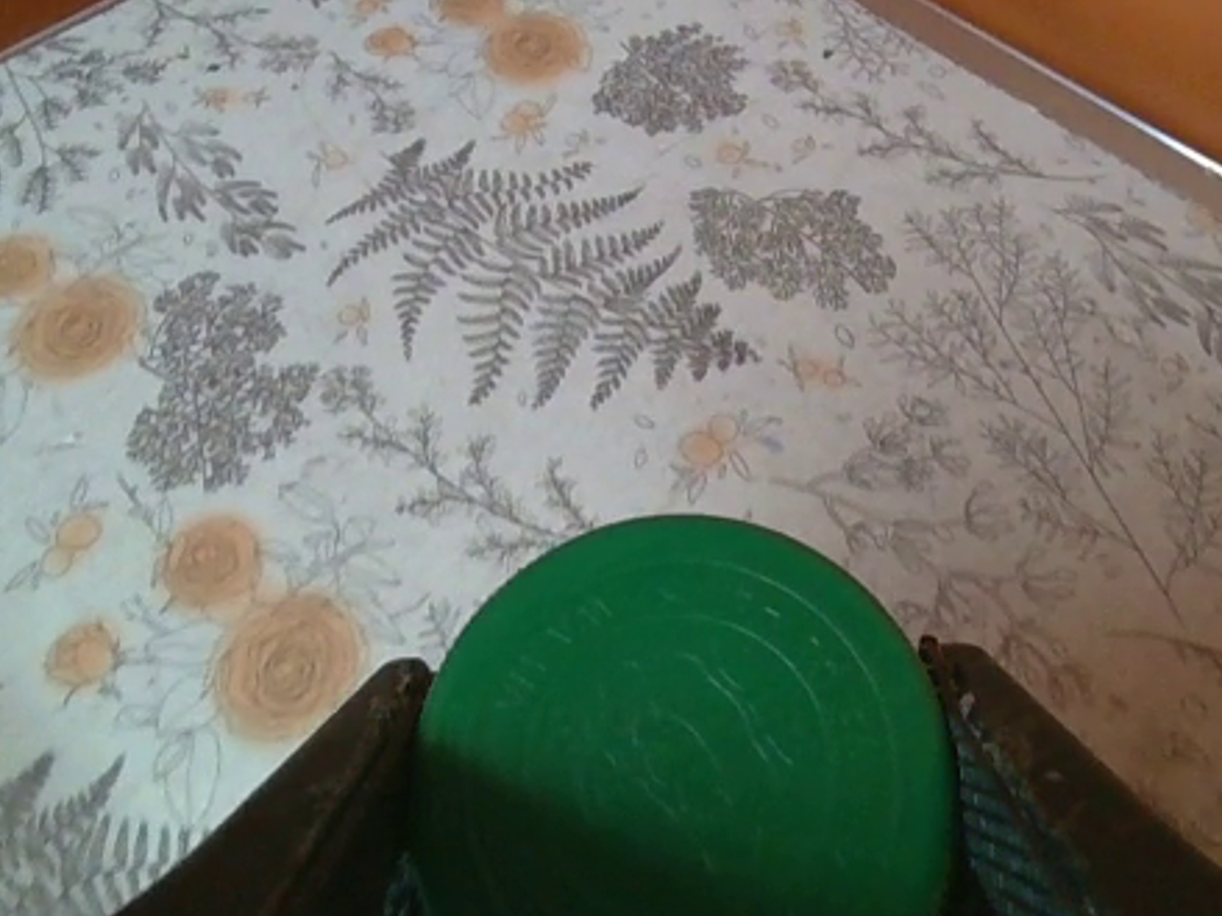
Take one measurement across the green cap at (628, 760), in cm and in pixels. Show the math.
Real size ≈ 3.8 cm
Edges: (418, 760), (947, 760)
Apparent size = 947 - 418 = 529 px
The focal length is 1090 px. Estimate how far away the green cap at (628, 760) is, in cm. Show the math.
Depth = focal length · real size / apparent size = 1090 · 3.8 / 529 = 7.8 cm
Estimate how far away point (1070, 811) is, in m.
0.064
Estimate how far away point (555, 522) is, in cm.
31.2
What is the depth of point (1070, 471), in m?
0.316
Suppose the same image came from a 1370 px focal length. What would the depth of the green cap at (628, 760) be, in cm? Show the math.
Depth = focal length · real size / apparent size = 1370 · 3.8 / 529 = 9.8 cm
